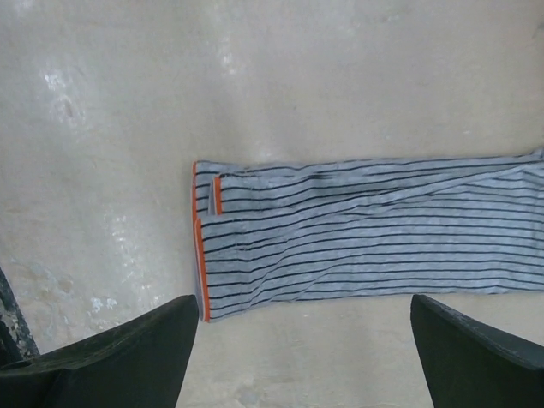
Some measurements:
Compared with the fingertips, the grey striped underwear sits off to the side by 5 cm right.
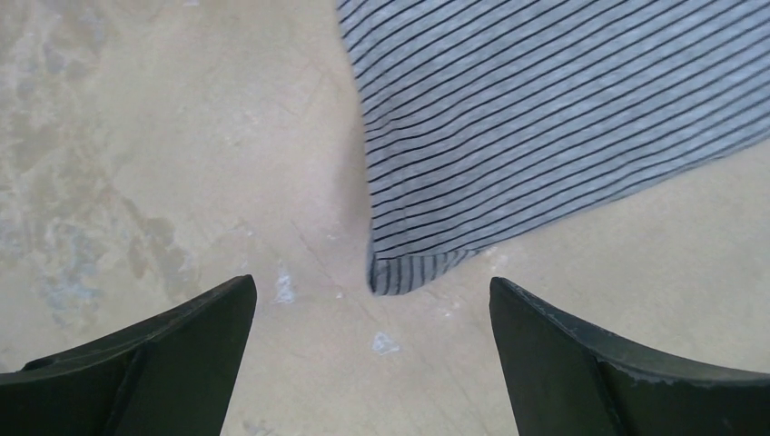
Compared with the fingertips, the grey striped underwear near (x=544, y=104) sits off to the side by 8 cm right.
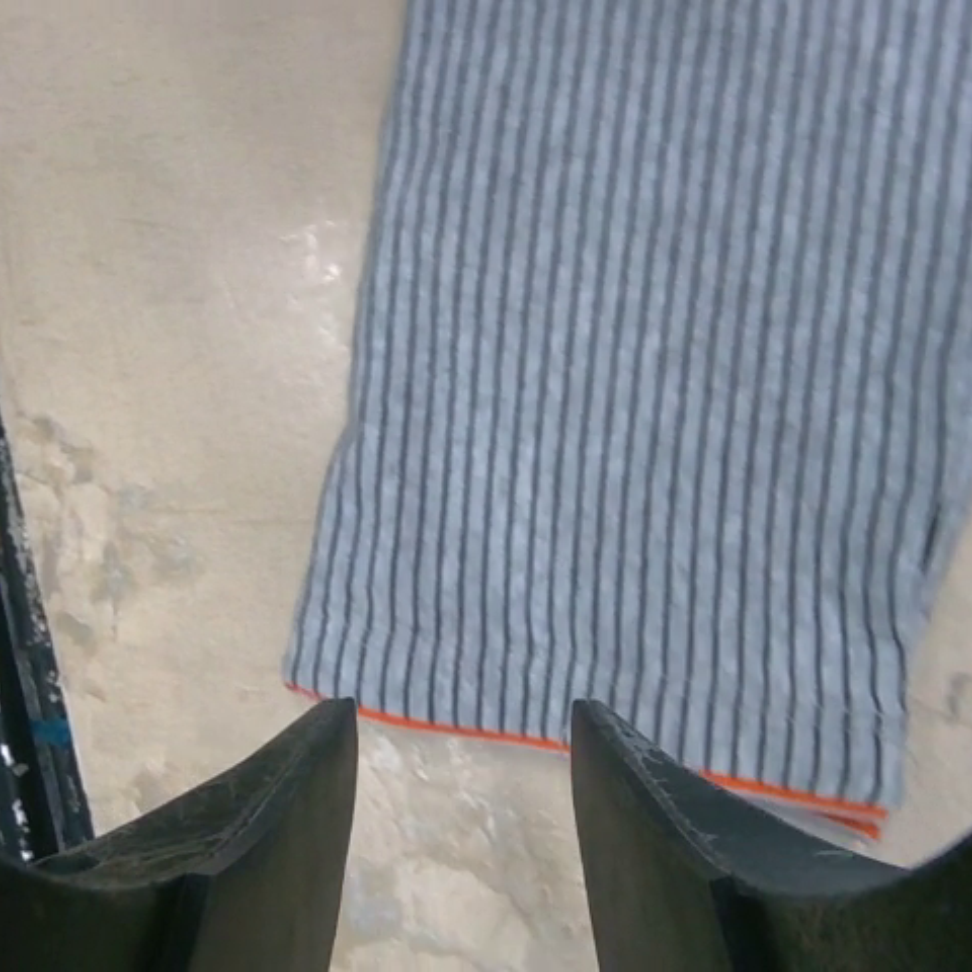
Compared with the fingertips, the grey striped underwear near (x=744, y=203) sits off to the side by 7 cm right.
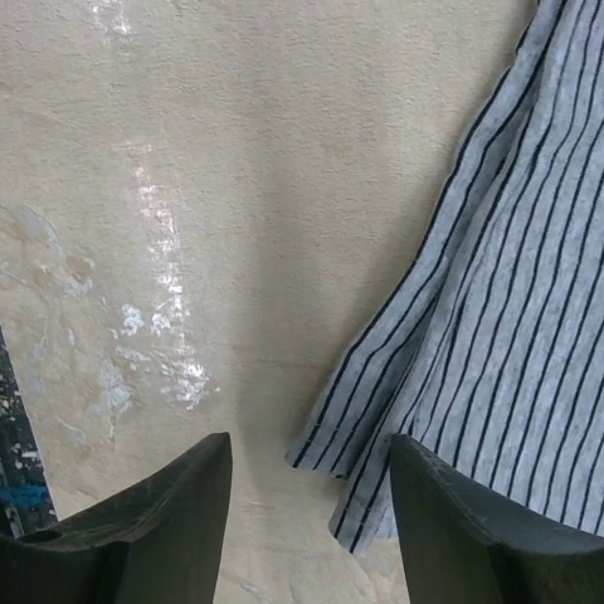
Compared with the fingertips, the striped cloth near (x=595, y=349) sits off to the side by 8 cm right.
